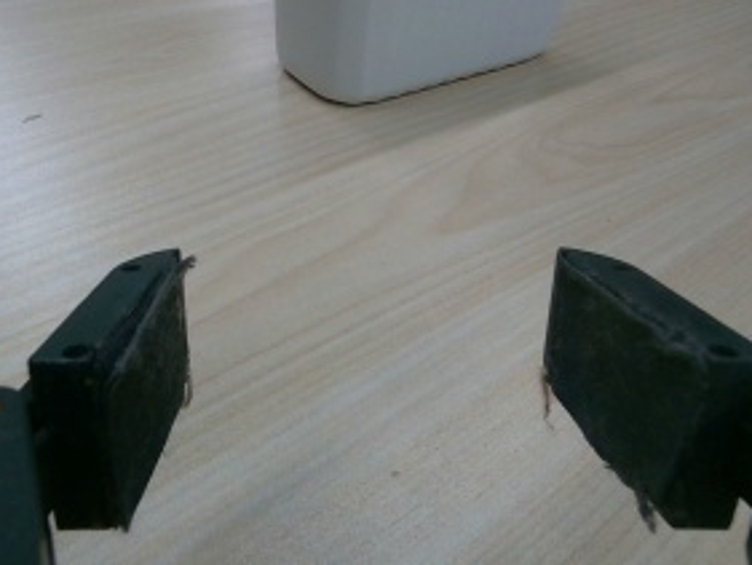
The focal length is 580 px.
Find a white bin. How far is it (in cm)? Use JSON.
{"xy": [418, 4], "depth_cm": 23.9}
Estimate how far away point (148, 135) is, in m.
0.24
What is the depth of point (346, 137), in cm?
24.3
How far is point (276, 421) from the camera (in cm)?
13.9
